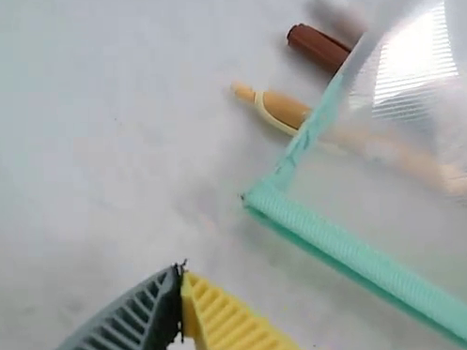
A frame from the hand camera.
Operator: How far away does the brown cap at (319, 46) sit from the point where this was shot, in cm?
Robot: 19.0 cm.
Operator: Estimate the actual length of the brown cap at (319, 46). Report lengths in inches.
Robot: 1.1 in.
